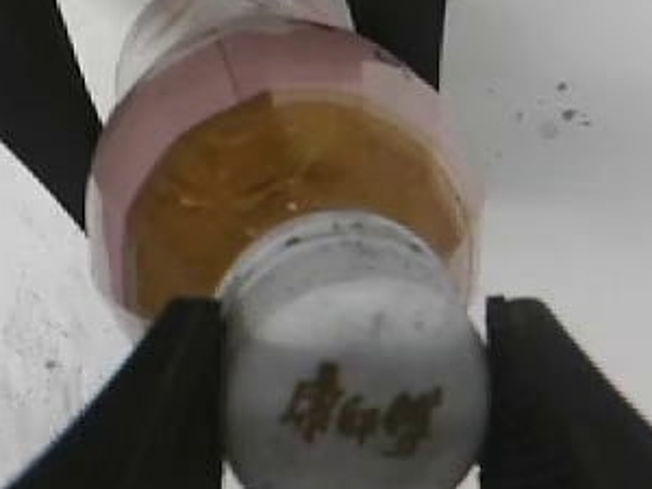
Prompt: Check: pixel <616, 246> nearer than 52 centimeters to camera? Answer yes or no.
Response: yes

Prompt: Pixel <561, 170> is how far from the camera? Measure in cm. Number only.
Response: 34.5

Prompt: So how far is pixel <561, 170> from pixel <379, 274>? Measure in cm. Number only.
Response: 24.6

Prompt: Could you estimate how far pixel <470, 131> is from the camera? Measure in cm. Number only.
Response: 33.6

